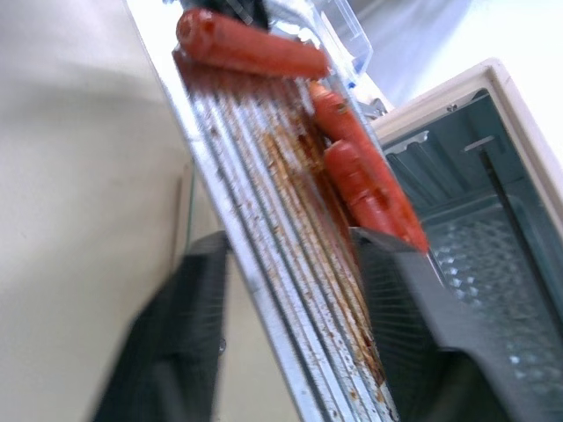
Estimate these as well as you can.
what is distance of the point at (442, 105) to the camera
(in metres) The point at (442, 105) sits about 0.284 m away.
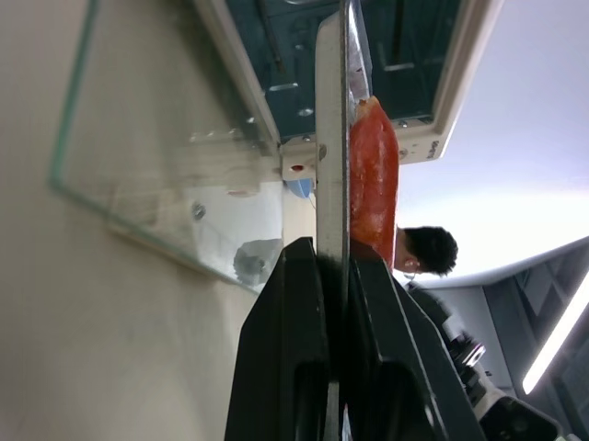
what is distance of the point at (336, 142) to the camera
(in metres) The point at (336, 142) sits about 0.078 m away.
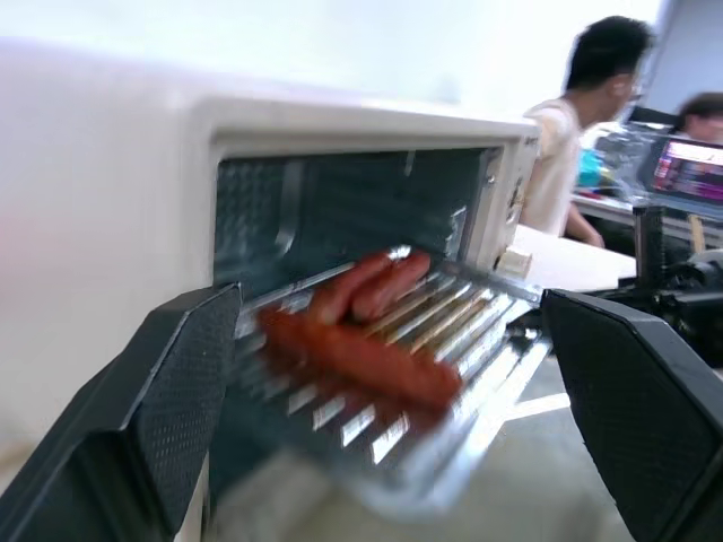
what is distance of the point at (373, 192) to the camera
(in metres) The point at (373, 192) sits about 0.427 m away.
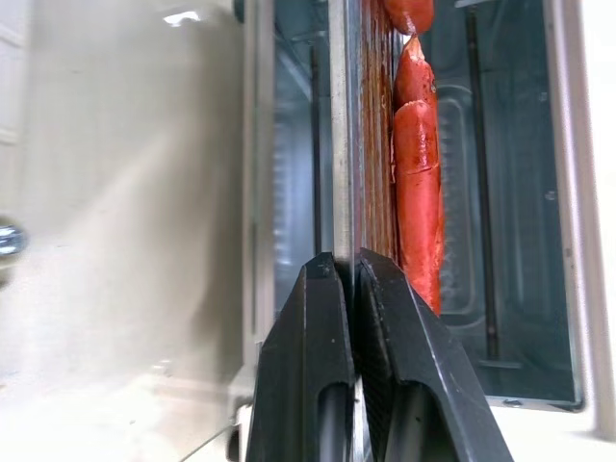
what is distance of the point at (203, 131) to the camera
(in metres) The point at (203, 131) sits about 0.233 m away.
